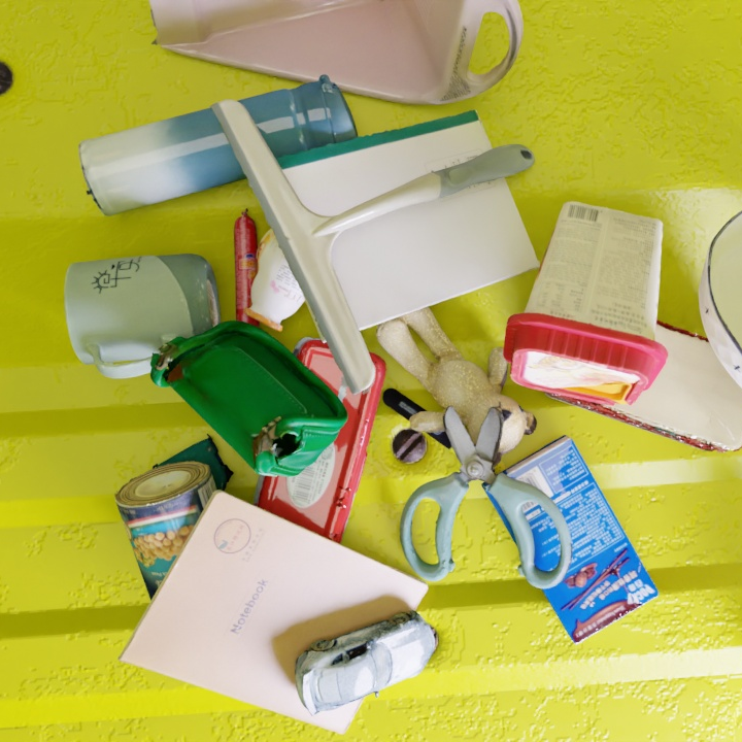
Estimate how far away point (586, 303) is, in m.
0.65
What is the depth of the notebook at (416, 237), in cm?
77.3
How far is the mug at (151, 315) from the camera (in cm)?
75.4
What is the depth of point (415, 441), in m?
0.80
